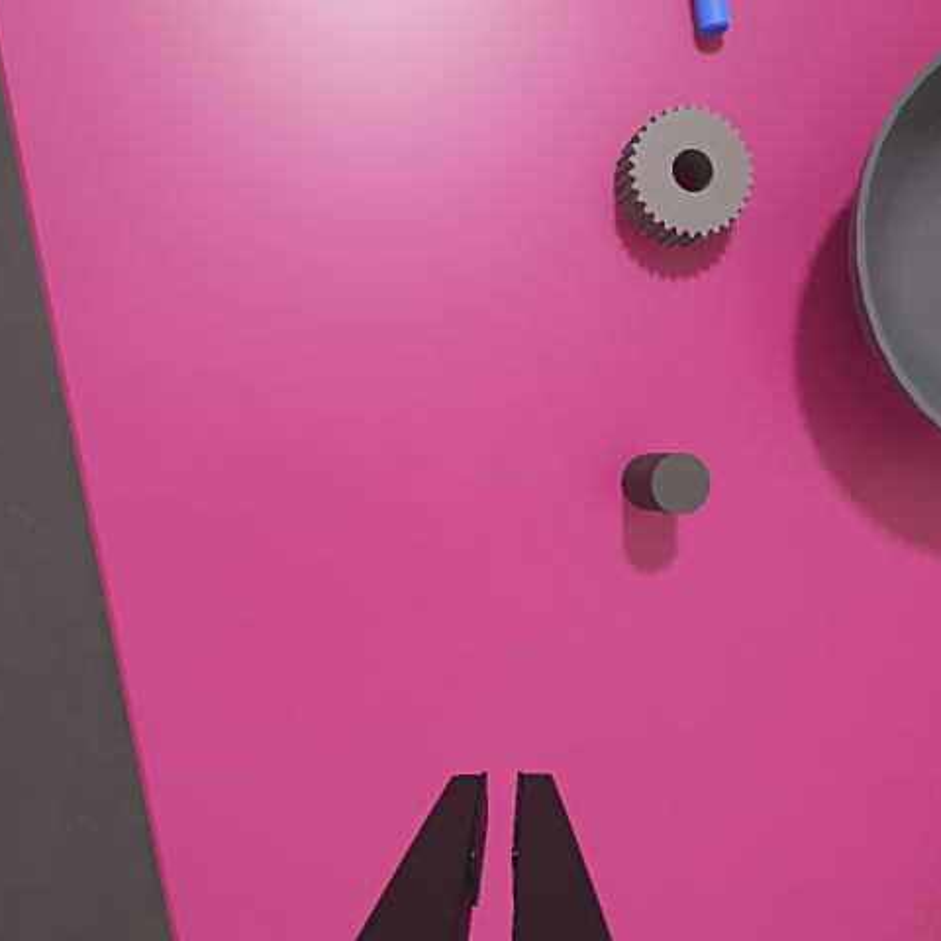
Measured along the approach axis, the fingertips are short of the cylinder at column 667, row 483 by 7 in.
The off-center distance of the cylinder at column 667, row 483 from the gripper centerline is 2 in right.
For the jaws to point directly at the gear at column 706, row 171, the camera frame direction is up.
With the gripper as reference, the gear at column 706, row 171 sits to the right.
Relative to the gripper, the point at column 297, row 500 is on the left.
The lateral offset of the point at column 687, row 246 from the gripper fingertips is 2 in right.
